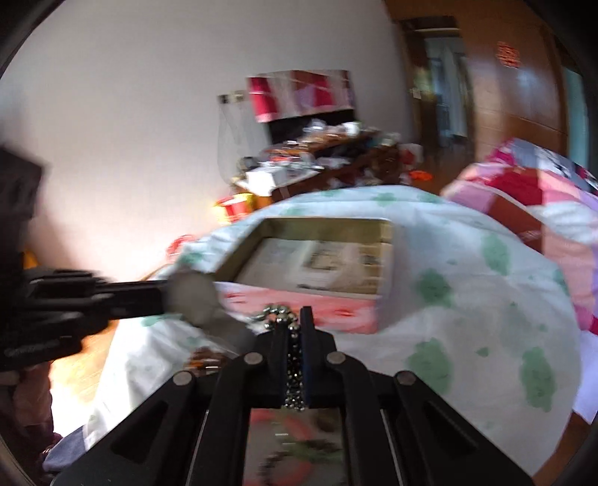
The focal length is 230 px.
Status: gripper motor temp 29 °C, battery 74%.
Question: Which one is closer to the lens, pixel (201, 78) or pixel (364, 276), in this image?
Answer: Pixel (364, 276), it seems.

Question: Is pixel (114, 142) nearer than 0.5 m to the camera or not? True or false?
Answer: False

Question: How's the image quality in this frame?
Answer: It's fairly soft and blurry, with dark vignetting at the corners.

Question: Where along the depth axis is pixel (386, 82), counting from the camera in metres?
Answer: Roughly 1.851 m.

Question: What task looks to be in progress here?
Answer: Handling beaded jewellery near an open box.

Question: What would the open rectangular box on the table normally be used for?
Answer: It's for holding and storing small items.

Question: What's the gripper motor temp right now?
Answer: 29 °C

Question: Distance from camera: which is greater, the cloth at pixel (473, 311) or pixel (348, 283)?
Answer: The more distant is pixel (348, 283).

